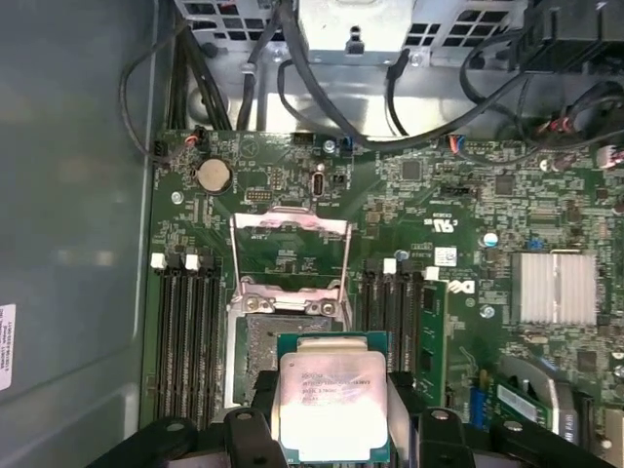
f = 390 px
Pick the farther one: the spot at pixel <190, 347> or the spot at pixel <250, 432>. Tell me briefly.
Farther: the spot at pixel <190, 347>
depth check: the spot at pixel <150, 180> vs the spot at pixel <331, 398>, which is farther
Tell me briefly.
I think the spot at pixel <150, 180>.
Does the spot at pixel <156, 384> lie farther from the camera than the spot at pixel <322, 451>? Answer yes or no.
Yes
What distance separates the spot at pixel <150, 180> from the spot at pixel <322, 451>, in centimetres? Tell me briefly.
18.5 centimeters or so.
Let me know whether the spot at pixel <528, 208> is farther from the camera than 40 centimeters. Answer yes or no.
No
